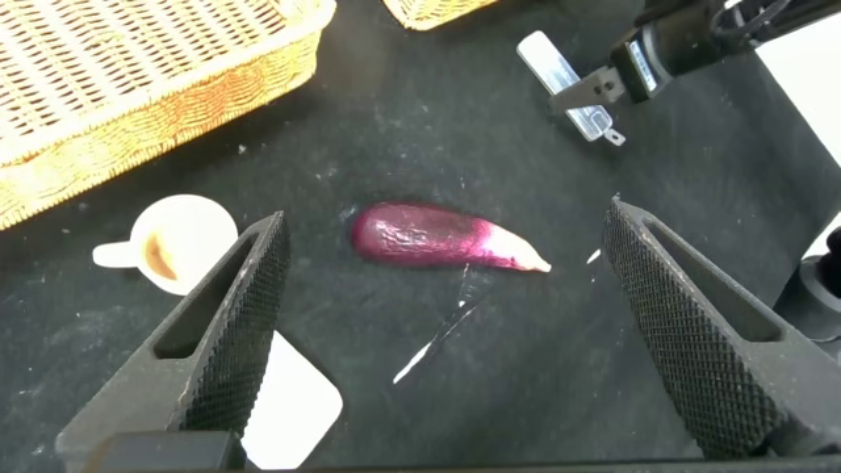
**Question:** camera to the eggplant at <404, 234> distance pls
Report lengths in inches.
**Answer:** 11.6 inches.

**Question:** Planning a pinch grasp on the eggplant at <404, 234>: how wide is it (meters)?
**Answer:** 0.039 meters.

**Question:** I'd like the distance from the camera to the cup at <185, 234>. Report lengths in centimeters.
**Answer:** 25.9 centimeters.

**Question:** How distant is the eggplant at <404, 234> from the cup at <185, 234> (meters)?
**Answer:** 0.138 meters.

